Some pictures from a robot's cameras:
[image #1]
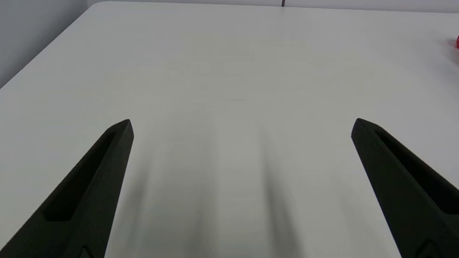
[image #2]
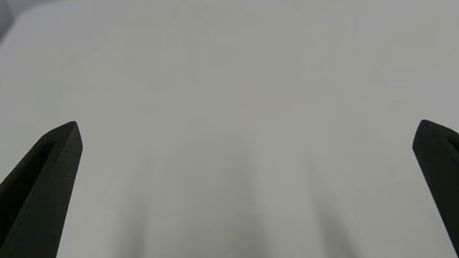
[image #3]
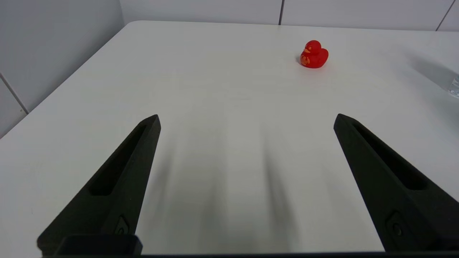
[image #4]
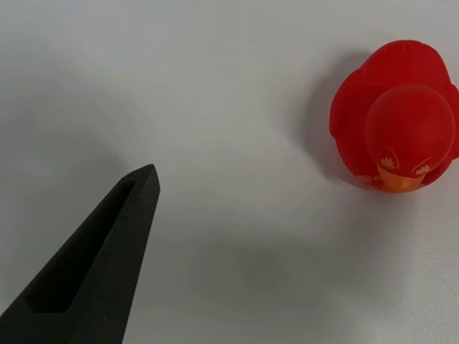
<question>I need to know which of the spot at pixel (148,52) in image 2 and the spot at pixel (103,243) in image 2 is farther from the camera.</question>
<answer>spot at pixel (148,52) in image 2</answer>
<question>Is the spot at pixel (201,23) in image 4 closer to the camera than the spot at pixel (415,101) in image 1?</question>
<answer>yep</answer>
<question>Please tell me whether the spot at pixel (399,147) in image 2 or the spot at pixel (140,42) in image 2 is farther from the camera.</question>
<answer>spot at pixel (140,42) in image 2</answer>
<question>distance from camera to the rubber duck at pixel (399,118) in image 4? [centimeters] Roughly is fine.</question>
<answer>12</answer>
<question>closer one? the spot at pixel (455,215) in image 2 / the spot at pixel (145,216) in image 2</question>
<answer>spot at pixel (455,215) in image 2</answer>
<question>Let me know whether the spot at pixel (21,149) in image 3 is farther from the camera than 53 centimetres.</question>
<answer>nope</answer>
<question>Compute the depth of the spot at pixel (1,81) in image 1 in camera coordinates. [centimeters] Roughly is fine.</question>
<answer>34</answer>
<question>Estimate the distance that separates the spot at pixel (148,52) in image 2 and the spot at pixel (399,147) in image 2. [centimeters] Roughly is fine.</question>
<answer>26</answer>
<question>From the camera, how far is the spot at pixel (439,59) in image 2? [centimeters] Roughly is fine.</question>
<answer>33</answer>
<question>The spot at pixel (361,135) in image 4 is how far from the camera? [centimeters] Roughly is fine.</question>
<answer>13</answer>
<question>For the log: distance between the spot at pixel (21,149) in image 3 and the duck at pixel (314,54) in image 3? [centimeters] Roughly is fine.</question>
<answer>42</answer>
